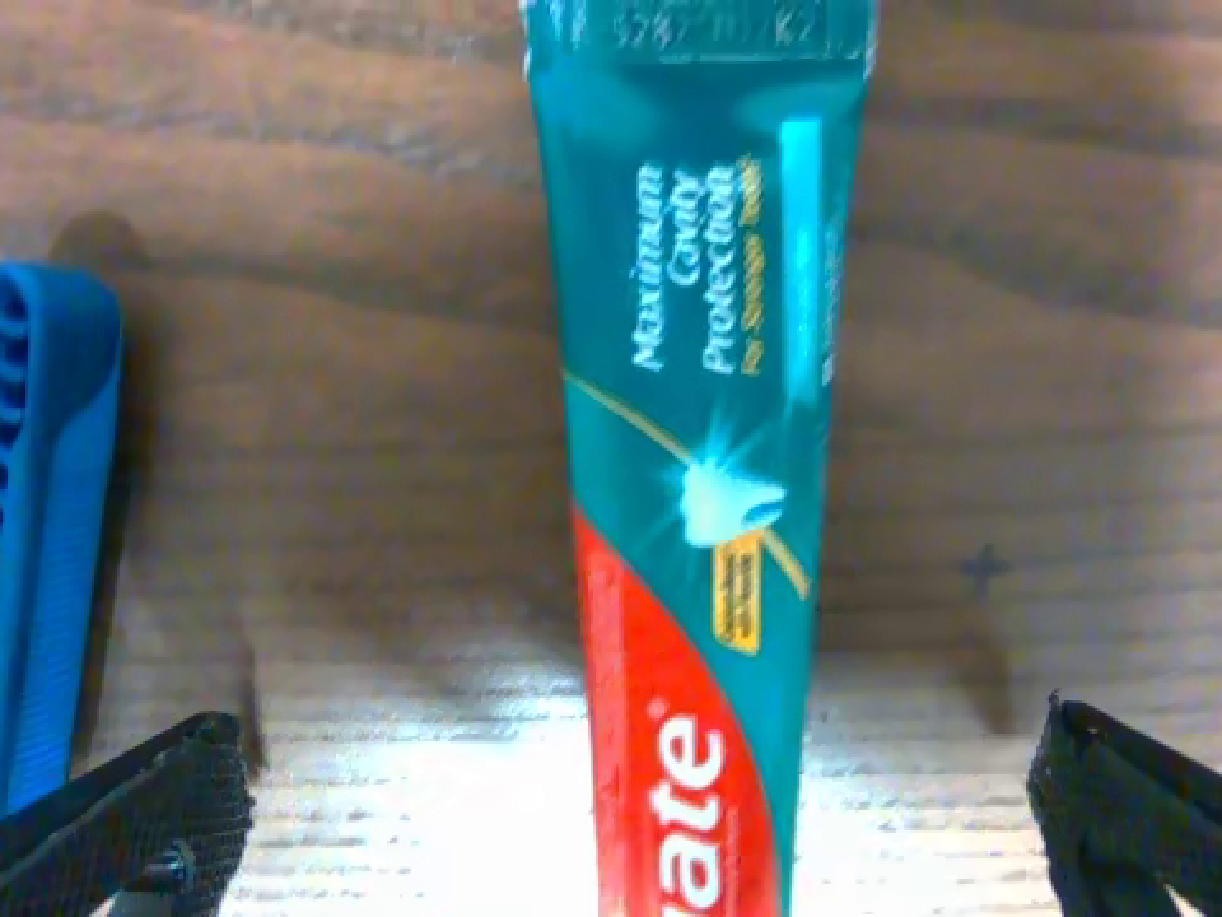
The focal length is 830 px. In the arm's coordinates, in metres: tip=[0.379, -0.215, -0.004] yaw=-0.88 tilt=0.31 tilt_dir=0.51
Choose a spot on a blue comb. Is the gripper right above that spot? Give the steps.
Blue comb: at (49, 314)
Going straight down, the gripper lands at: (616, 752)
Gap right in the picture ≈ -0.054 m
Gap up in the picture ≈ 0.049 m
Picture right, in the arm's axes = (cos(yaw), sin(yaw)) = (cos(-0.88), sin(-0.88)) = (0.637, -0.771)
Picture up, in the arm's axes = (-sin(yaw), cos(yaw)) = (0.771, 0.637)
Move = gap right × picture right + gap up × picture up = -0.054 × (0.637, -0.771) + 0.049 × (0.771, 0.637) = (0.003, 0.073) m
Goal = tip + move = (0.379, -0.215) + (0.003, 0.073) = (0.382, -0.142) m
Distance to move = √(0.003² + 0.073²) = 0.073 m
Lined up (within 0.02 m)? 0.073 ≥ 0.02, so no
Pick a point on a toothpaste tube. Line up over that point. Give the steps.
Toothpaste tube: at (696, 92)
Going straight down, the gripper lands at: (616, 752)
Gap right in the picture ≈ 0.006 m
Gap up in the picture ≈ 0.070 m
Picture right, in the arm's axes = (cos(yaw), sin(yaw)) = (cos(-0.88), sin(-0.88)) = (0.637, -0.771)
Picture up, in the arm's axes = (-sin(yaw), cos(yaw)) = (0.771, 0.637)
Move = gap right × picture right + gap up × picture up = 0.006 × (0.637, -0.771) + 0.070 × (0.771, 0.637) = (0.058, 0.040) m
Goal = tip + move = (0.379, -0.215) + (0.058, 0.040) = (0.437, -0.175) m
Distance to move = √(0.058² + 0.040²) = 0.070 m
Lined up before moving (within 0.02 m)? 0.070 ≥ 0.02, so no
